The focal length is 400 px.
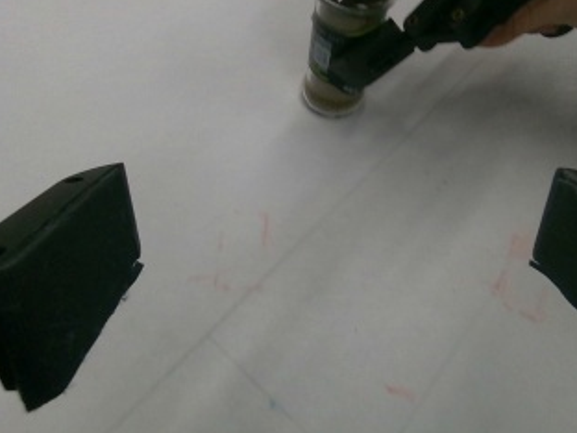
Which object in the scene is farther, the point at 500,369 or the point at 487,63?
the point at 487,63

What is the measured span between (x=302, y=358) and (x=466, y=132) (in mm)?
175

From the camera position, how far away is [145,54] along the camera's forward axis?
26.9 centimetres

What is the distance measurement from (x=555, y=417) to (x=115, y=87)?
0.977 feet

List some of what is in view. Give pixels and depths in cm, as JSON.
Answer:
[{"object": "spice jar", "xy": [322, 54], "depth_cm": 21.3}]

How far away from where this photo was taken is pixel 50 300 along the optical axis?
65mm

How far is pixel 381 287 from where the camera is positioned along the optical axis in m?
0.20

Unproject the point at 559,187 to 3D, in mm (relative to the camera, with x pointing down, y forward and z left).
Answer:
(-6, 78, -55)

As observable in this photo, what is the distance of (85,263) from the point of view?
0.237 ft

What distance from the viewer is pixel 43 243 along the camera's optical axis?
0.06m

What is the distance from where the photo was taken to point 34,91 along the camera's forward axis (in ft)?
0.82

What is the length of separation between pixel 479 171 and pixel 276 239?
13.2 cm

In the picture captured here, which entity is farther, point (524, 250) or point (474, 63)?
point (474, 63)

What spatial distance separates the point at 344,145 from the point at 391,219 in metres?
0.06

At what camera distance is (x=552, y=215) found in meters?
0.08

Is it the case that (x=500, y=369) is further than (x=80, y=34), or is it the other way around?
(x=80, y=34)

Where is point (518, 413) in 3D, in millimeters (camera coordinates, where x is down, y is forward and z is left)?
(90, 176, -105)

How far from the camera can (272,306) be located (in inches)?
7.65
